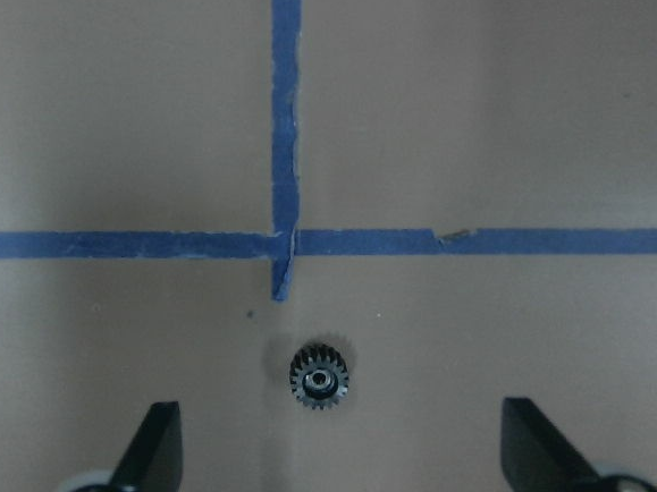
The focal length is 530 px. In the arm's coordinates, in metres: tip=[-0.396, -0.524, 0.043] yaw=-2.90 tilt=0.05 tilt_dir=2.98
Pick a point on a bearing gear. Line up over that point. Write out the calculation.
Bearing gear: pixel (319, 374)
Going straight down, the gripper lands at: (326, 364)
Error right in the image ≈ -0.002 m
Error up in the image ≈ -0.006 m
Image right, in the arm's axes = (cos(yaw), sin(yaw)) = (cos(-2.90), sin(-2.90)) = (-0.971, -0.239)
Image up, in the arm's axes = (-sin(yaw), cos(yaw)) = (0.239, -0.971)
Move = error right * image right + error up * image up = -0.002 * (-0.971, -0.239) + (-0.006) * (0.239, -0.971) = (0.001, 0.006) m
Target = tip + move = (-0.396, -0.524) + (0.001, 0.006) = (-0.395, -0.518) m
Length of the move = sqrt(0.001^2 + 0.006^2) = 0.006 m
Lined up already (within 0.02 m)? 0.006 < 0.02, so yes
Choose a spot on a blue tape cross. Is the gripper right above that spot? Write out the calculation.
Blue tape cross: pixel (285, 245)
Going straight down, the gripper lands at: (326, 364)
Error right in the image ≈ -0.014 m
Error up in the image ≈ 0.044 m
Image right, in the arm's axes = (cos(yaw), sin(yaw)) = (cos(-2.90), sin(-2.90)) = (-0.971, -0.239)
Image up, in the arm's axes = (-sin(yaw), cos(yaw)) = (0.239, -0.971)
Move = error right * image right + error up * image up = -0.014 * (-0.971, -0.239) + 0.044 * (0.239, -0.971) = (0.024, -0.039) m
Target = tip + move = (-0.396, -0.524) + (0.024, -0.039) = (-0.372, -0.563) m
Length of the move = sqrt(0.024^2 + (-0.039)^2) = 0.046 m
Lined up (within 0.02 m)? 0.046 >= 0.02, so no
